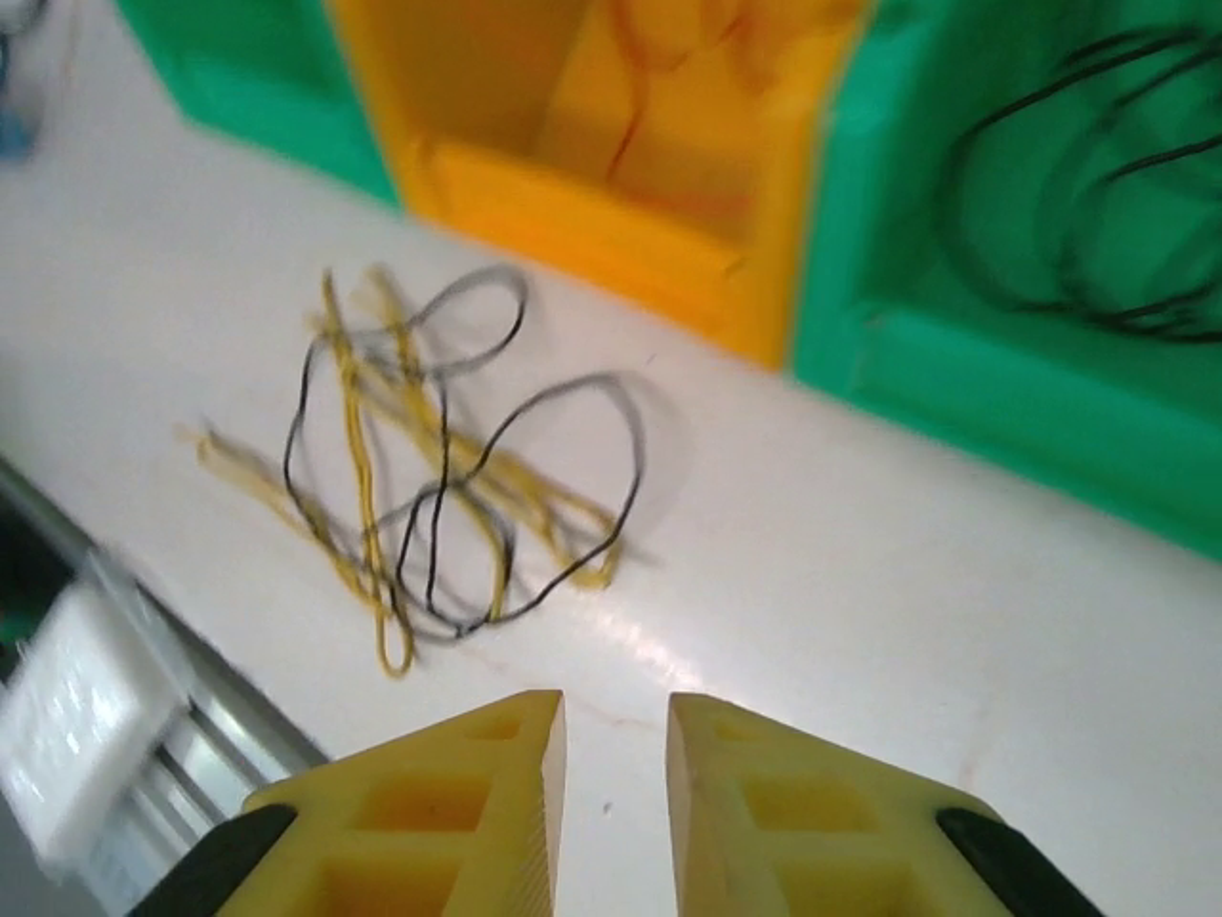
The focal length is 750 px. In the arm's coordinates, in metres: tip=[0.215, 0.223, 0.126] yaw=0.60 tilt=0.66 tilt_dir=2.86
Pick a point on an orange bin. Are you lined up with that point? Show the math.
Orange bin: pixel (621, 142)
Spot straight below the gripper: (809, 600)
Gap right in the image ≈ -0.051 m
Gap up in the image ≈ 0.128 m
Image right, in the arm's axes = (cos(yaw), sin(yaw)) = (cos(0.60), sin(0.60)) = (0.825, 0.565)
Image up, in the arm's axes = (-sin(yaw), cos(yaw)) = (-0.565, 0.825)
Move = gap right · image right + gap up · image up = -0.051 · (0.825, 0.565) + 0.128 · (-0.565, 0.825) = (-0.114, 0.077) m
Goal = tip + move = (0.215, 0.223) + (-0.114, 0.077) = (0.101, 0.300) m
Length of the move = √((-0.114)² + 0.077²) = 0.138 m
Lined up (within 0.02 m)? 0.138 ≥ 0.02, so no
